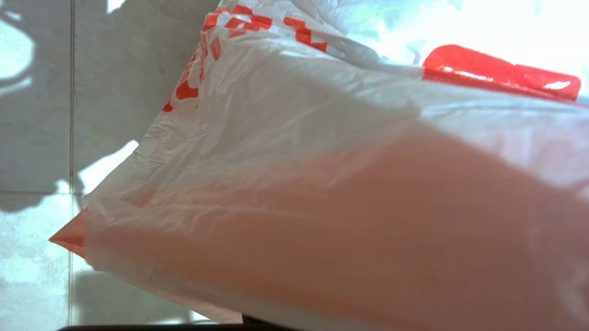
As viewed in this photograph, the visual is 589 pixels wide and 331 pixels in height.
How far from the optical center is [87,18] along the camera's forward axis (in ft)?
0.898

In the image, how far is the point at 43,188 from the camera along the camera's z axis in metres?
0.310

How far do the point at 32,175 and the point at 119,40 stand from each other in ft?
0.535

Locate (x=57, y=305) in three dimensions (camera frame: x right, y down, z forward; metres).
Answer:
(-0.285, 0.165, 0.359)

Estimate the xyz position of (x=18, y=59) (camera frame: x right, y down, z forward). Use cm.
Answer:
(-24.5, -9.6, 26.6)

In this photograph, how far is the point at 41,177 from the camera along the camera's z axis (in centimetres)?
30.5

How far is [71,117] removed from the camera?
0.976 feet

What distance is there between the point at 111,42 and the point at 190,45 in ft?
0.238

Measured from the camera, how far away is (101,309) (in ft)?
1.264

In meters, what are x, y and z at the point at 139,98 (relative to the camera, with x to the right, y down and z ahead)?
(-0.162, -0.073, 0.313)

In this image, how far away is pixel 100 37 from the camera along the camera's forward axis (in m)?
0.283

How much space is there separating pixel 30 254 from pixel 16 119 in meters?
0.151

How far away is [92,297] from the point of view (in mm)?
374

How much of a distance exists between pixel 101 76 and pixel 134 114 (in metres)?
0.046

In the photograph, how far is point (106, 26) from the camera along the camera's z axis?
0.281 m

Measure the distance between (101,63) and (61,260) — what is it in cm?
23.0

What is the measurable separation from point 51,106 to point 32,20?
0.074 metres

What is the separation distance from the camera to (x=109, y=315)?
0.394 m
